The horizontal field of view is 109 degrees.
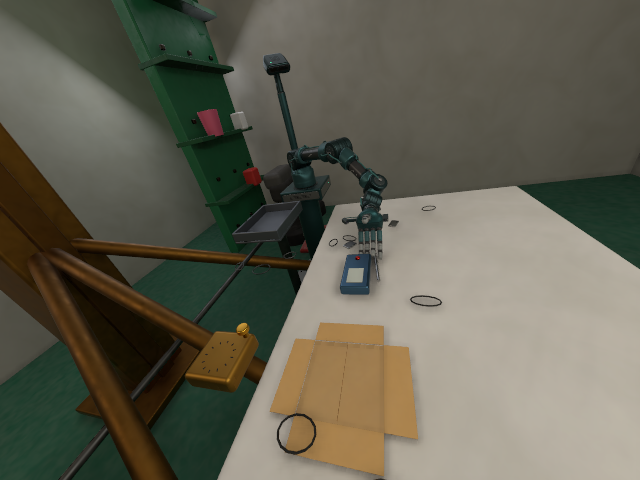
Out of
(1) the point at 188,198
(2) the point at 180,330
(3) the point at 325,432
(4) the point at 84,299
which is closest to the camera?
(3) the point at 325,432

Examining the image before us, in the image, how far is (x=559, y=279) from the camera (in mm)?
600

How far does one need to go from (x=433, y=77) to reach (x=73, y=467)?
3365mm

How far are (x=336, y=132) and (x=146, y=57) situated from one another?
188.8 centimetres

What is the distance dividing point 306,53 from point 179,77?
1337 mm

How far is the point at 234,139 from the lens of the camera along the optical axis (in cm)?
271.0

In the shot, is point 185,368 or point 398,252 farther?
point 185,368

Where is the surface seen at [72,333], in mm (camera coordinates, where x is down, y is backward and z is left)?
(299, -731, 792)

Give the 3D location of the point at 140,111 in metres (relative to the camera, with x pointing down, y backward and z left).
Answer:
(-1.535, -2.726, 2.144)

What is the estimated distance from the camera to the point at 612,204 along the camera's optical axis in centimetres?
201.0

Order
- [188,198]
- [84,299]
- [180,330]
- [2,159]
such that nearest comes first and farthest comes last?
[180,330] → [2,159] → [84,299] → [188,198]

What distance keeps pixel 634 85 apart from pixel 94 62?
5.165 meters

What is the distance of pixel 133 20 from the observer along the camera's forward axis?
1.678 meters

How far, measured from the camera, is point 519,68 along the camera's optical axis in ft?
7.161

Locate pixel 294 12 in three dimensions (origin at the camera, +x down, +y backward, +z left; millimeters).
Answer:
(-2334, -2341, 262)

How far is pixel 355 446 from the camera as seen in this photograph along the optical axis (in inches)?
15.29

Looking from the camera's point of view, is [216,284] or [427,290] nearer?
[427,290]

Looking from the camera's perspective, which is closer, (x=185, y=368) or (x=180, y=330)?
(x=180, y=330)

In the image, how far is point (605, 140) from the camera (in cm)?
231.1

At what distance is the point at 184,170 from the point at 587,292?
391.7 centimetres

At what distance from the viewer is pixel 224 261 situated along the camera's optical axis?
1.233 m

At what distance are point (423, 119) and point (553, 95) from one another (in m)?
1.166

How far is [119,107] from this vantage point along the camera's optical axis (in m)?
2.512
